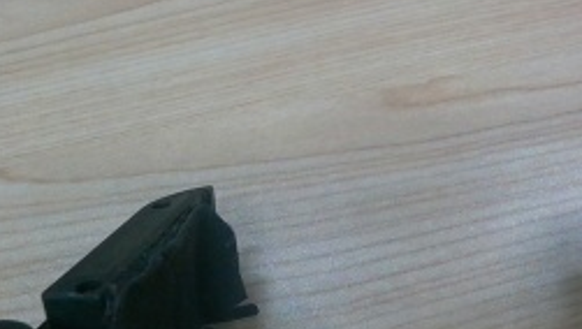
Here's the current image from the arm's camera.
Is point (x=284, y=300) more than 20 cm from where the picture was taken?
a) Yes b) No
b
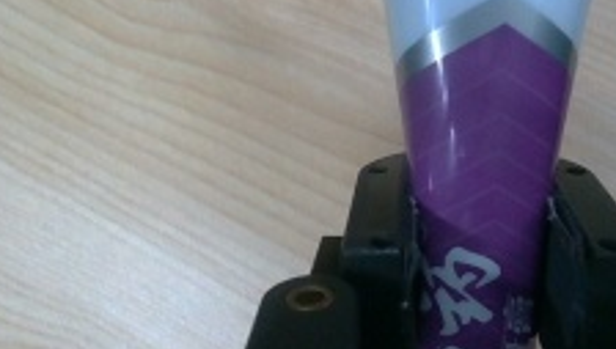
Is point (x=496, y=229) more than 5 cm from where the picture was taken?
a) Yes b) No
a
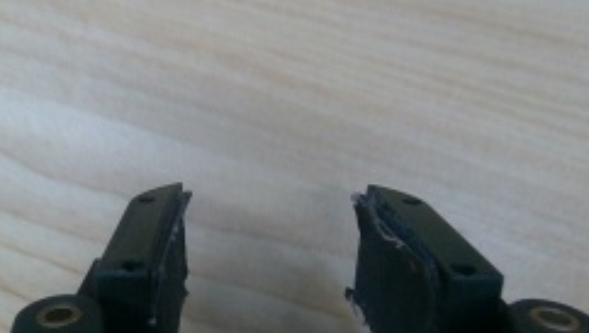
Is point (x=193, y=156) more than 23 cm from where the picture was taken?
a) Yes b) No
b
